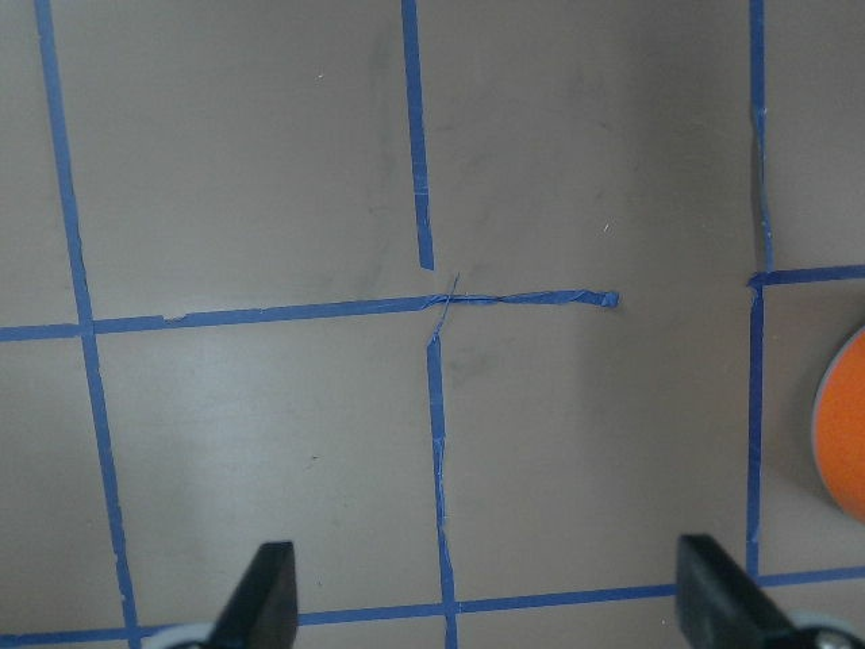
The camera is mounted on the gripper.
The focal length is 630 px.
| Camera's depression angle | 82 deg |
